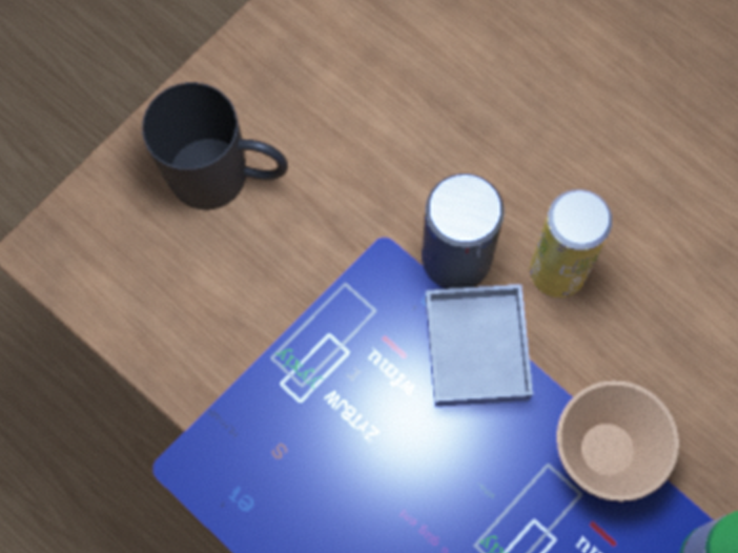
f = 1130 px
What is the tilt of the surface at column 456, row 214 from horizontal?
0°

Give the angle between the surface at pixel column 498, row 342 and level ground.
0°

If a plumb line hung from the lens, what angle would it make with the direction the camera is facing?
19°

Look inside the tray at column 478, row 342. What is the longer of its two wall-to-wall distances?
9.7 centimetres

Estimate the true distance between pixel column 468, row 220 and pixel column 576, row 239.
9.1 centimetres

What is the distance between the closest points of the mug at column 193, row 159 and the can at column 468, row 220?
13.7 centimetres

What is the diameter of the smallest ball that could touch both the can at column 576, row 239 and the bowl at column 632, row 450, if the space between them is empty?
9.5 centimetres

